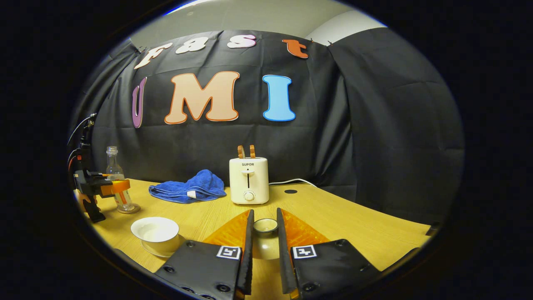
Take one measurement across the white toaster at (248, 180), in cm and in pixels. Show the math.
Real span: about 13.4 cm
Edges: (230, 181), (268, 180)
Span in the image = sqrt((268 - 230)^2 + (181 - 180)^2) = 38 px
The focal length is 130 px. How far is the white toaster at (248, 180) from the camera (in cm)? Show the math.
Depth = focal length * real span / span in the image = 130 * 13.4 / 38 = 45.8 cm
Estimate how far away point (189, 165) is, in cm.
60.3
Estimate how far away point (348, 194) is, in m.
0.69
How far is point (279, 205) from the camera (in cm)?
43.0
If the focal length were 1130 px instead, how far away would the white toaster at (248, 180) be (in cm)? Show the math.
Depth = focal length * real span / span in the image = 1130 * 13.4 / 38 = 398.5 cm
